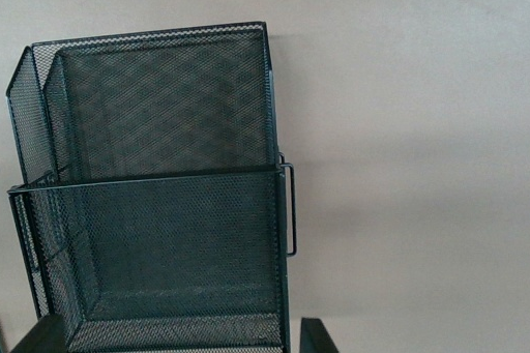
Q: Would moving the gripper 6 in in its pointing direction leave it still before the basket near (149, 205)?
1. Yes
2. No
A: 1.
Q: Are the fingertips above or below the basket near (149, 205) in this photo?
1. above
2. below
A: 2.
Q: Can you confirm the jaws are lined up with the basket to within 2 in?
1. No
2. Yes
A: 1.
